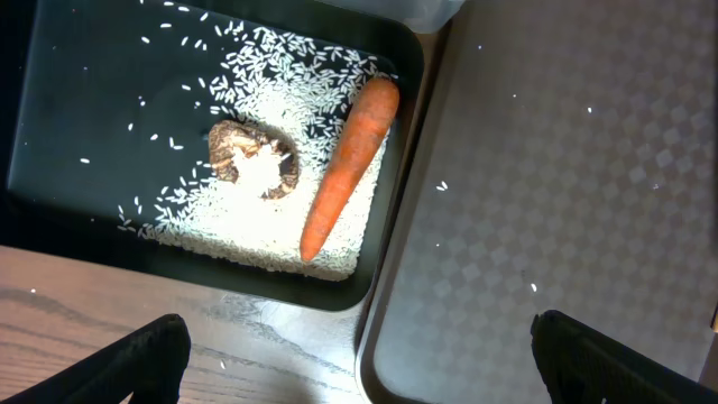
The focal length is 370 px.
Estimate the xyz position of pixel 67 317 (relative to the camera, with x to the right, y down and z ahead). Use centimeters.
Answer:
(-21.6, 8.4, 26.5)

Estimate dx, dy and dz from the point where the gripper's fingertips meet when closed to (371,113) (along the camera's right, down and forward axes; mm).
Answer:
(7, -90, 137)

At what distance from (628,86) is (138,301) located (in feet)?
1.31

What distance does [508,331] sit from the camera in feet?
0.93

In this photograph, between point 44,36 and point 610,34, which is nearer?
point 44,36

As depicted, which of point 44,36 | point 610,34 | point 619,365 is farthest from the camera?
point 610,34

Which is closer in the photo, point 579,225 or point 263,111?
point 263,111

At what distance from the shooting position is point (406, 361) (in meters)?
0.28

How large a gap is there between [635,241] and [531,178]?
0.10 metres

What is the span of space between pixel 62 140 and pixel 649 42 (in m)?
0.43

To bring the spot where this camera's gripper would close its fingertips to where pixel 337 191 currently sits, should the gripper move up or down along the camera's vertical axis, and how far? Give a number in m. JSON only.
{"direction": "up", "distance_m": 0.041}

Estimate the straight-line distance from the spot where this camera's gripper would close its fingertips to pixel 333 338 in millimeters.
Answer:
197

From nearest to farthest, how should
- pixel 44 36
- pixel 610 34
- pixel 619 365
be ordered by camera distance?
pixel 619 365
pixel 44 36
pixel 610 34

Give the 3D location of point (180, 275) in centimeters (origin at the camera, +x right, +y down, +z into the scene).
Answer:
(-12.0, 4.8, 24.0)

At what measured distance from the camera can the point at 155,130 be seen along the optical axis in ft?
0.83

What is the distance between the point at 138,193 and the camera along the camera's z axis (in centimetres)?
25.6

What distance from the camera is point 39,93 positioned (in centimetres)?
24.6

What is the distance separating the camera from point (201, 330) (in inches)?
10.71

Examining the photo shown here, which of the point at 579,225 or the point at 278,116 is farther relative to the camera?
the point at 579,225

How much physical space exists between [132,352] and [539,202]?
274 millimetres

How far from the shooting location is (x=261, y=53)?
253 millimetres

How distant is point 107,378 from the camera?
66mm

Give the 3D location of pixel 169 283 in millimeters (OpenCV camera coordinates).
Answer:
(-142, 60, 267)

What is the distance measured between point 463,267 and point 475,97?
12.7cm

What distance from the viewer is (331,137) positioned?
0.853ft

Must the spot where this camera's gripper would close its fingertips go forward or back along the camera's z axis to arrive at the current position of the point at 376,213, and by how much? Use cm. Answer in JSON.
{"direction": "forward", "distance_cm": 16.9}
